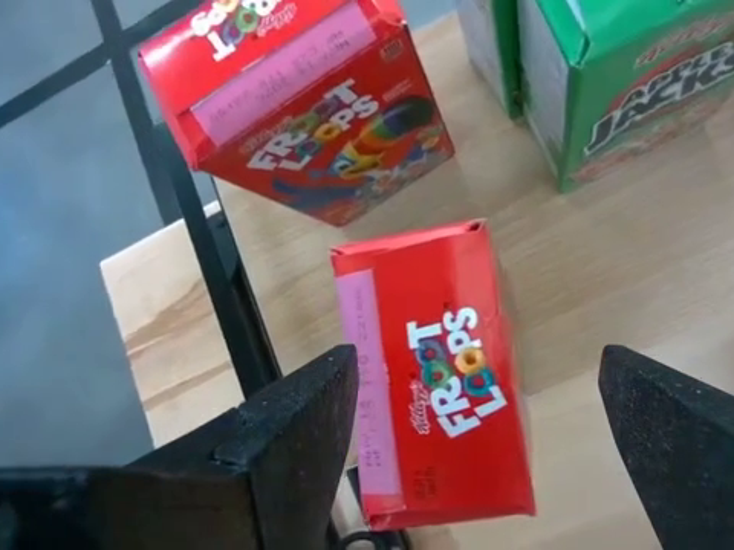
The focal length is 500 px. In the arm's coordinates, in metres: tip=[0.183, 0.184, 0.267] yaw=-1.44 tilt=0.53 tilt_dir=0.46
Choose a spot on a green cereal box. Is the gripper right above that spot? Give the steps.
Green cereal box: at (497, 55)
Going straight down, the gripper lands at: (486, 365)
Offset right in the picture: about 0.002 m
Offset up in the picture: about 0.115 m
Picture right, in the arm's axes = (cos(yaw), sin(yaw)) = (cos(-1.44), sin(-1.44)) = (0.130, -0.991)
Picture up, in the arm's axes = (-sin(yaw), cos(yaw)) = (0.991, 0.130)
Move = offset right * picture right + offset up * picture up = 0.002 * (0.130, -0.991) + 0.115 * (0.991, 0.130) = (0.114, 0.013) m
Target = tip + move = (0.183, 0.184) + (0.114, 0.013) = (0.297, 0.197) m
Distance to move = sqrt(0.114^2 + 0.013^2) = 0.115 m
Lined up (within 0.02 m)? 0.115 >= 0.02, so no
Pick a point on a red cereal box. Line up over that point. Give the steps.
Red cereal box: at (425, 323)
Going straight down, the gripper lands at: (486, 365)
Offset right in the picture: about -0.015 m
Offset up in the picture: about 0.010 m
Picture right, in the arm's axes = (cos(yaw), sin(yaw)) = (cos(-1.44), sin(-1.44)) = (0.130, -0.991)
Picture up, in the arm's axes = (-sin(yaw), cos(yaw)) = (0.991, 0.130)
Move = offset right * picture right + offset up * picture up = -0.015 * (0.130, -0.991) + 0.010 * (0.991, 0.130) = (0.008, 0.016) m
Target = tip + move = (0.183, 0.184) + (0.008, 0.016) = (0.191, 0.200) m
Distance to move = sqrt(0.008^2 + 0.016^2) = 0.018 m
Already lined up (within 0.02 m)? 0.018 < 0.02, so yes
